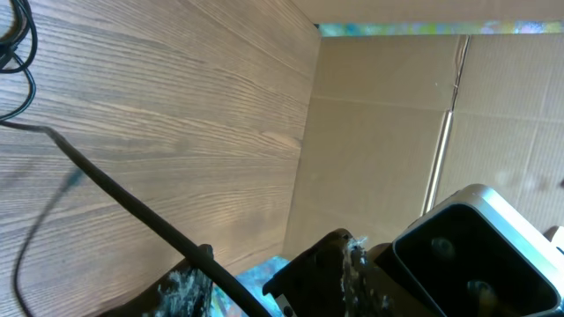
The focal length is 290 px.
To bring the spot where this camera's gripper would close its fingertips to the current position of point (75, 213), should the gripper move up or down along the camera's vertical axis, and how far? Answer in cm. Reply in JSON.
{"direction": "down", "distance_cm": 4.9}

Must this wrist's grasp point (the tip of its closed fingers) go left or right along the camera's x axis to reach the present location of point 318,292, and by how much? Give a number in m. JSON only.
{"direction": "right", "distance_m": 0.020}

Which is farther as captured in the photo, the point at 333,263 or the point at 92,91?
the point at 92,91

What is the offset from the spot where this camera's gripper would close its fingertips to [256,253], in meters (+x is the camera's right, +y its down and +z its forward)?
(-0.084, 0.266, 0.814)

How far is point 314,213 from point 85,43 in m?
0.804

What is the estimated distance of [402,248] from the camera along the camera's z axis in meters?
0.126

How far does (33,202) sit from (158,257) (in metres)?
0.260

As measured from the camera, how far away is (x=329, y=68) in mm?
985

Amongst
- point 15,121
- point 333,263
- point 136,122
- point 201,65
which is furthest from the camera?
point 201,65

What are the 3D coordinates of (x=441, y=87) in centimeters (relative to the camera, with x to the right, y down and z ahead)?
(45.5, -20.4, 81.2)

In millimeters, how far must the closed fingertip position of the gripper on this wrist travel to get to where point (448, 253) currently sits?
68

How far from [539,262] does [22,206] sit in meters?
0.515

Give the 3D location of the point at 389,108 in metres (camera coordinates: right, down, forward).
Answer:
(0.330, -0.155, 0.881)

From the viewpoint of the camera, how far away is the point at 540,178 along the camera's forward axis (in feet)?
2.309

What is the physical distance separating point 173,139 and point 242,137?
0.213 m

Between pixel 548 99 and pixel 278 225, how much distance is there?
829 mm

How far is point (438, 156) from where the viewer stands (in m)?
0.815

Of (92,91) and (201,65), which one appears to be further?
(201,65)

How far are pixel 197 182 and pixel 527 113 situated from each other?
83.0cm

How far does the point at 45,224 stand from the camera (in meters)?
0.401

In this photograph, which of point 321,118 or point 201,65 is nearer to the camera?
point 201,65

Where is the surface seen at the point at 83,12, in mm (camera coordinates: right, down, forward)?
(-275, -202, 390)

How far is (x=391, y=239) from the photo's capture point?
2.881 ft

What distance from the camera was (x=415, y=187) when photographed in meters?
0.844

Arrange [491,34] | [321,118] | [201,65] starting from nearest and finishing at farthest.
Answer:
1. [201,65]
2. [491,34]
3. [321,118]

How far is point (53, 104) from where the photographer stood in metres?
0.381

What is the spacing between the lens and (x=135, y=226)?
52.4cm
